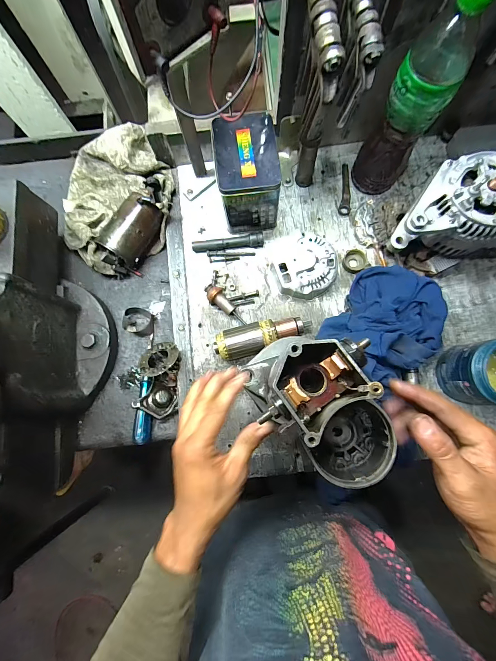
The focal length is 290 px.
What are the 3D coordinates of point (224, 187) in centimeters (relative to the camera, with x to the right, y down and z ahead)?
(-3.3, -20.5, 41.7)

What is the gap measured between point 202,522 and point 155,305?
379 mm

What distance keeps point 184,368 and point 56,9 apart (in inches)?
36.37

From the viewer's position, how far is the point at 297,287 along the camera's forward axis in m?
0.48

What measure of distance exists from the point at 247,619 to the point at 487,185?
1.850 ft

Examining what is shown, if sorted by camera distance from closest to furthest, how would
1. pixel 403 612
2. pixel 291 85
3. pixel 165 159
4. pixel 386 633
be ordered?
1. pixel 386 633
2. pixel 403 612
3. pixel 291 85
4. pixel 165 159

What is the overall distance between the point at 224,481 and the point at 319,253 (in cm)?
37.5

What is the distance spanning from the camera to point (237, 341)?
45.4 centimetres

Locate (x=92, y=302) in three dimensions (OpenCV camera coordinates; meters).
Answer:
(-0.281, -0.050, 0.524)

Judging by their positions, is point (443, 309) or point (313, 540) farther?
point (443, 309)

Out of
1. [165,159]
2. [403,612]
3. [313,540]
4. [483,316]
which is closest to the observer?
[403,612]

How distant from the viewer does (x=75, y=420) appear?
0.50 metres

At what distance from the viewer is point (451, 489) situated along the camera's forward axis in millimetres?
251

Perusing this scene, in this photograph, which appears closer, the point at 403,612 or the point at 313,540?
the point at 403,612

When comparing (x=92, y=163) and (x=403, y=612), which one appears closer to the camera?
(x=403, y=612)

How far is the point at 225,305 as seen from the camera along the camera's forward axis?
489 mm

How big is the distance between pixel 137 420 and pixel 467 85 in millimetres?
746

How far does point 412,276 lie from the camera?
44.8cm

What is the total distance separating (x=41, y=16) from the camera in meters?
0.70

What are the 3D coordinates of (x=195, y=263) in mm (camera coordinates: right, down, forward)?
(-97, -122, 532)

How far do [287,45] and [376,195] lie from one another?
0.27m

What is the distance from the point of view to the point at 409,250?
503 mm

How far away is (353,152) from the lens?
0.56 meters
